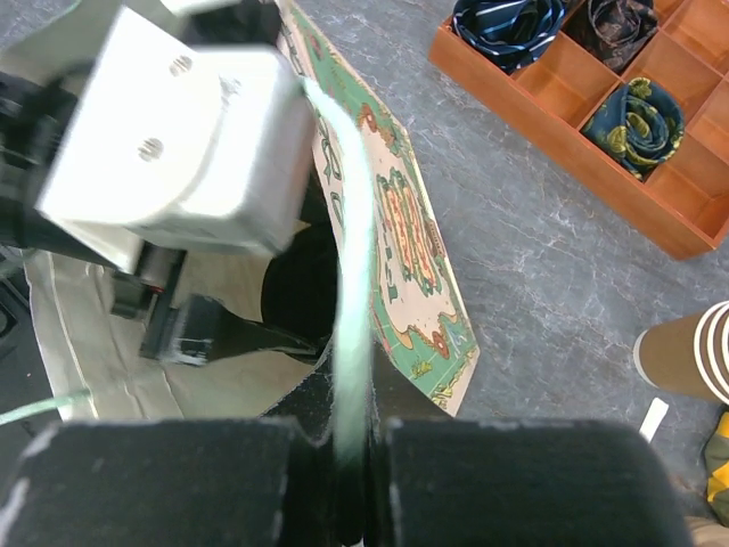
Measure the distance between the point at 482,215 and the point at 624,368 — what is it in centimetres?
20.6

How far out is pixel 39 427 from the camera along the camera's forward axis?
1.222 ft

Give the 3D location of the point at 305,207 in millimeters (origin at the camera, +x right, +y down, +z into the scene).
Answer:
(-31, -37, 245)

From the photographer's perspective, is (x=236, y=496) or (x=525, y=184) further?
(x=525, y=184)

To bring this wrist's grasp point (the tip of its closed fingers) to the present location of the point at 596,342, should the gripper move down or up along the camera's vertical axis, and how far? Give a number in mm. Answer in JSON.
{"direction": "down", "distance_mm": 47}

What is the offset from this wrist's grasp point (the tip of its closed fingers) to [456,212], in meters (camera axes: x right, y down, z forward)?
(0.098, -0.084, 0.306)

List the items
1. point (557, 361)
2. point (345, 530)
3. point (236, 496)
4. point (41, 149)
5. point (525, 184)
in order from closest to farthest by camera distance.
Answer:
1. point (236, 496)
2. point (345, 530)
3. point (41, 149)
4. point (557, 361)
5. point (525, 184)

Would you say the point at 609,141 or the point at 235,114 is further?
the point at 609,141

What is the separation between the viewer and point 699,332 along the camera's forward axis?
1.155 ft

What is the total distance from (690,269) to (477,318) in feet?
0.80

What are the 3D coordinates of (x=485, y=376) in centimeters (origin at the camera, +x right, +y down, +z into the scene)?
(11.7, 9.7, 42.2)

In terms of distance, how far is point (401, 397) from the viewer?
8.8cm

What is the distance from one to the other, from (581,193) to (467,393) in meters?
0.25

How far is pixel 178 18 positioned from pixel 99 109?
0.03m

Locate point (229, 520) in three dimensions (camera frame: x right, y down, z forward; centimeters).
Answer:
(-0.9, 1.6, 3.0)

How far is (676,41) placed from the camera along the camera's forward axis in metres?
0.47

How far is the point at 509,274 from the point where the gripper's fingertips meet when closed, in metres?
0.33

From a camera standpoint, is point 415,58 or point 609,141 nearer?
point 609,141

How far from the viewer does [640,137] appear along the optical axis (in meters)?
0.44

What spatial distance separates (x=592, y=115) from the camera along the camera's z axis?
1.467 ft

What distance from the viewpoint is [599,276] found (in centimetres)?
45.5

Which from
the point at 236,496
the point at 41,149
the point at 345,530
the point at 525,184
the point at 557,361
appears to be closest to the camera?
the point at 236,496

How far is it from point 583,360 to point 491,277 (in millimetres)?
121

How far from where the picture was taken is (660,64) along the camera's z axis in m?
0.49

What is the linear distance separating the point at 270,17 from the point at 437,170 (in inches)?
15.05

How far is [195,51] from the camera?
91mm

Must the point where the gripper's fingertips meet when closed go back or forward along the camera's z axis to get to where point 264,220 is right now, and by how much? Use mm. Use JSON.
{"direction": "back", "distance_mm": 52}
